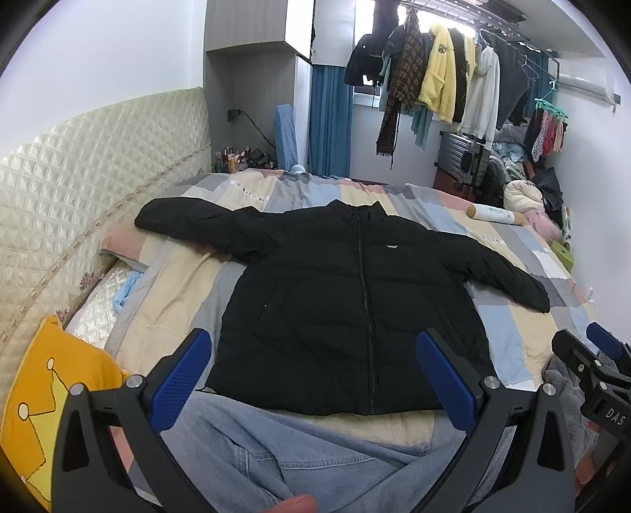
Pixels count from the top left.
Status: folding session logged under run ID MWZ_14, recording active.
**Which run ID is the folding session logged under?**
The session is logged under run ID MWZ_14.

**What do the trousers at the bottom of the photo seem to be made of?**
They seem to be made of blue denim.

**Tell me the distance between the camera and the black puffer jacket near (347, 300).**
49.9 centimeters

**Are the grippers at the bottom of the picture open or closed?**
Open

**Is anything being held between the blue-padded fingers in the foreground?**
No, there is nothing held between the blue-padded fingers.

